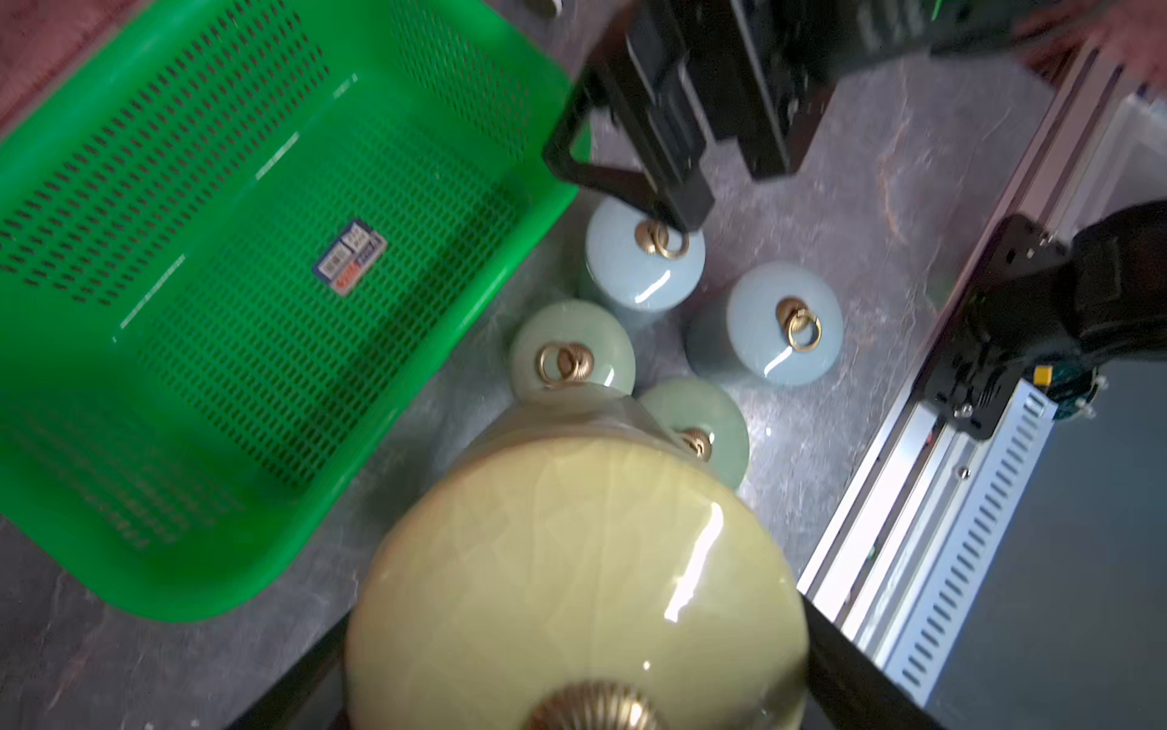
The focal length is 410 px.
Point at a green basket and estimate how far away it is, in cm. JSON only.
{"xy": [208, 389], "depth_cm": 31.4}
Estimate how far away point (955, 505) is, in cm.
34.4
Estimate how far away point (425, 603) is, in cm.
5.9
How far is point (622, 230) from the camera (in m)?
0.26
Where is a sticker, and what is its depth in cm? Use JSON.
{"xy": [354, 252], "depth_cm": 33.5}
